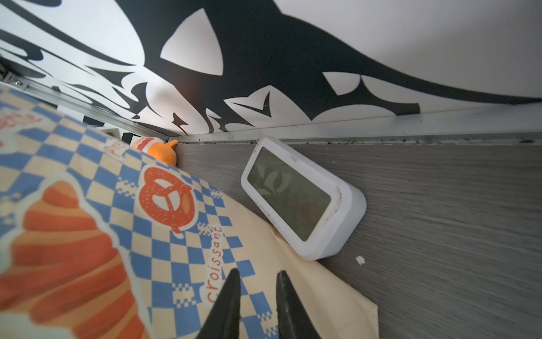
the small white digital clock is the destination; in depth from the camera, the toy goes closer
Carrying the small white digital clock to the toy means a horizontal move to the left in the frame.
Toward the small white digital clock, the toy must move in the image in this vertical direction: down.
